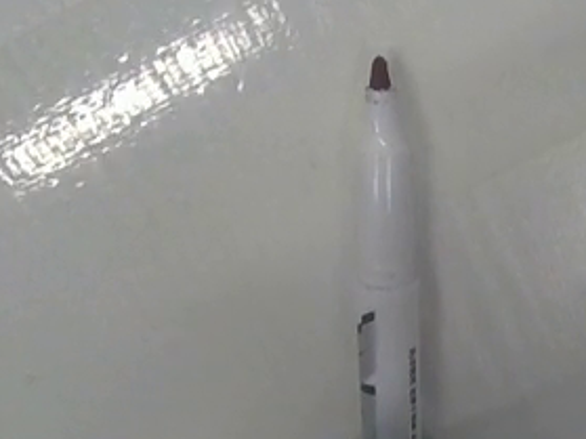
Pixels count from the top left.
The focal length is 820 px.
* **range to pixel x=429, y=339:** 13.4 cm
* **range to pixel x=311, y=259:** 13.4 cm
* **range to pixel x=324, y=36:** 12.3 cm
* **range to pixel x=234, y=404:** 14.5 cm
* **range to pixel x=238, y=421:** 14.6 cm
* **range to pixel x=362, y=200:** 12.7 cm
